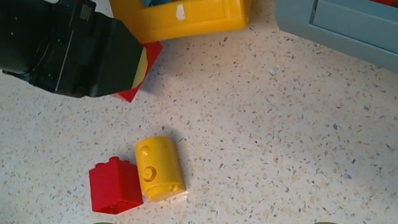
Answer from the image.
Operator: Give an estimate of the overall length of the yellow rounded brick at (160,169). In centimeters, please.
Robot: 5.3 cm
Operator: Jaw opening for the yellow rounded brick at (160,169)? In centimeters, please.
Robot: 3.6 cm
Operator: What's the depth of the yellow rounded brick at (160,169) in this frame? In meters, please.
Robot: 0.277 m
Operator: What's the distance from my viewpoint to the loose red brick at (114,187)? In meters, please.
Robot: 0.284 m
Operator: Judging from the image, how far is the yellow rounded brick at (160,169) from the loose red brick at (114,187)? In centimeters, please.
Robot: 4.3 cm
